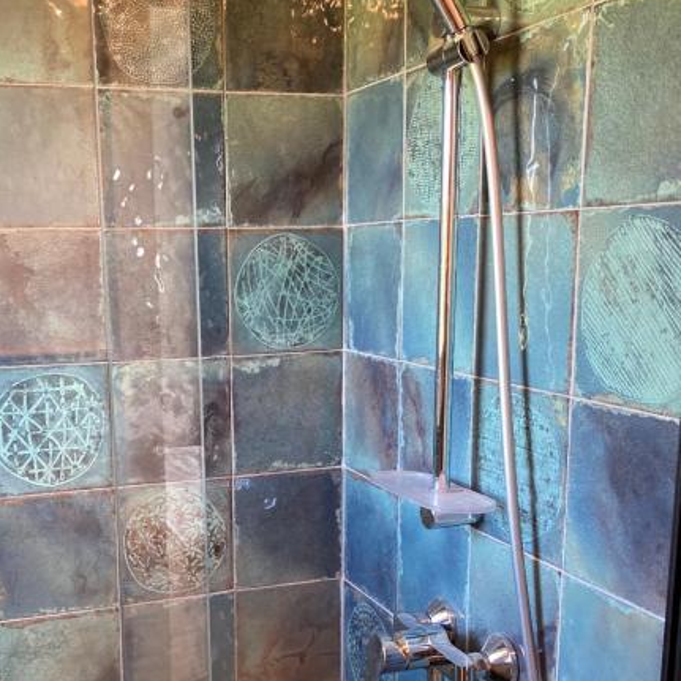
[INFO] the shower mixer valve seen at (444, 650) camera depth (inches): 61.0
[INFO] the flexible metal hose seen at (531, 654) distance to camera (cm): 140.1
